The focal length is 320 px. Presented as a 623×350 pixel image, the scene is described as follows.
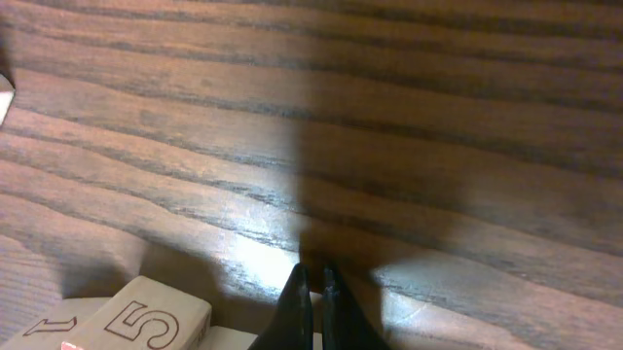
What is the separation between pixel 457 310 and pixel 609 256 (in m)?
0.039

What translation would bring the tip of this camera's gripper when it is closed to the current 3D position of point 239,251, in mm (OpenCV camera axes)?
(-22, -10, 6)

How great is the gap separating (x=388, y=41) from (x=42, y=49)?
0.099 m

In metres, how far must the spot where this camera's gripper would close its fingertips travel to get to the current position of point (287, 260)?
0.011

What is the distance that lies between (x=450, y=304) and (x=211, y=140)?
84 millimetres

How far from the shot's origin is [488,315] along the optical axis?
0.090m

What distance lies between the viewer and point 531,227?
0.080 meters

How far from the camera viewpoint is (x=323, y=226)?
9.1 cm

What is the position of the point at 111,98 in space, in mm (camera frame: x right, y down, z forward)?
(-58, -22, 93)

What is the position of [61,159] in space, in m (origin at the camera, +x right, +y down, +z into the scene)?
(-0.082, -0.005, 0.104)

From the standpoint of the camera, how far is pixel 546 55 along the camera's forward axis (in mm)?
67

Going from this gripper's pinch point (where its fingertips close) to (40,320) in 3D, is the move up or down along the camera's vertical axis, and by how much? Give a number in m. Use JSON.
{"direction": "down", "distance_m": 0.018}

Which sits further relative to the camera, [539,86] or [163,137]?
[163,137]

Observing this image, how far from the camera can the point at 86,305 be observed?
119mm

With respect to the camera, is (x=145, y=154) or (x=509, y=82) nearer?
(x=509, y=82)

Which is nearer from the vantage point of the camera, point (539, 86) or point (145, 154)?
point (539, 86)

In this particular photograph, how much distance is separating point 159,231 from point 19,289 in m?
0.080

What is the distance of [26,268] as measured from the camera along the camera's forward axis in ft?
0.410

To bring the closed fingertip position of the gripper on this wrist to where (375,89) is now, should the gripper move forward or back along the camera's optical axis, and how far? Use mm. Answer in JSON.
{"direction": "back", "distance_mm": 18}

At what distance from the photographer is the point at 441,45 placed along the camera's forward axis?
0.071 m

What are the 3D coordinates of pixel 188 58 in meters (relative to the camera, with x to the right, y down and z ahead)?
(-0.032, -0.031, 0.084)

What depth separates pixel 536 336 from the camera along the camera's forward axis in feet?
0.292

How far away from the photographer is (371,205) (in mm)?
86
